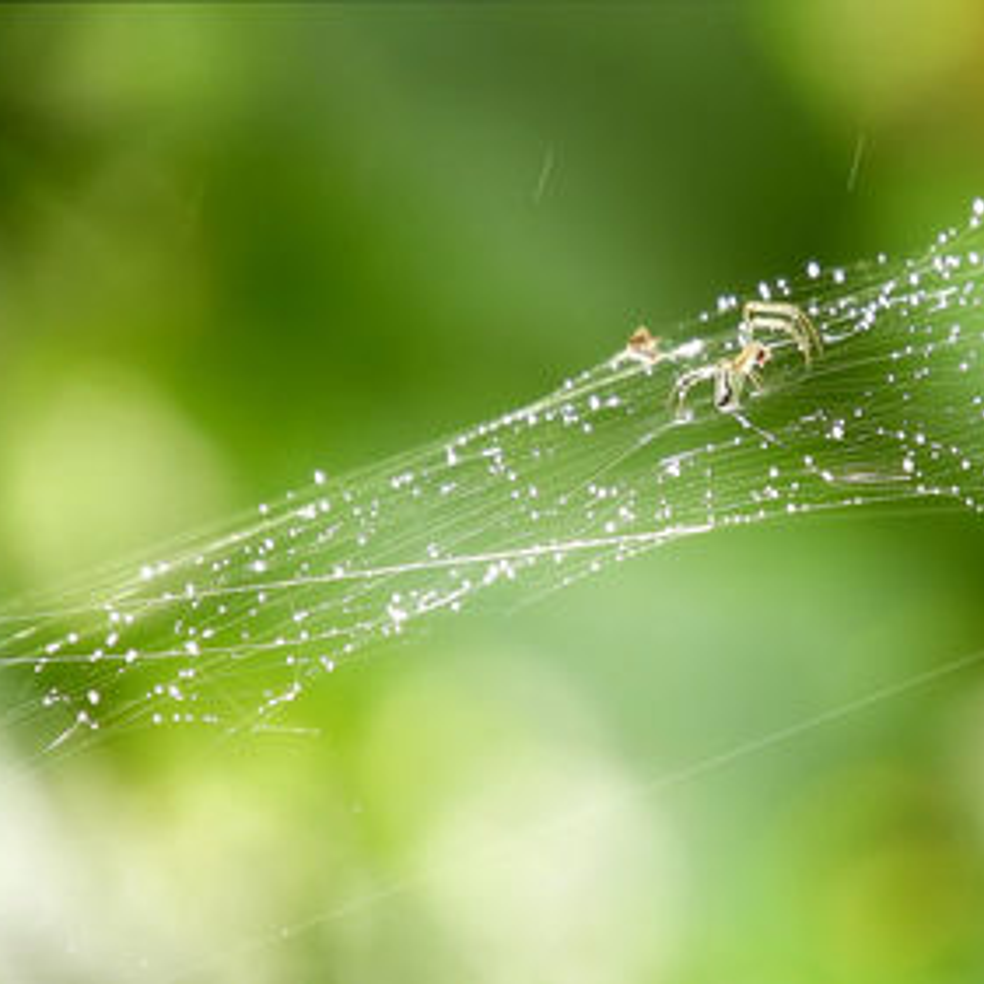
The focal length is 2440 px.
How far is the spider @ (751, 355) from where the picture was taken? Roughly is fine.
0.18 metres
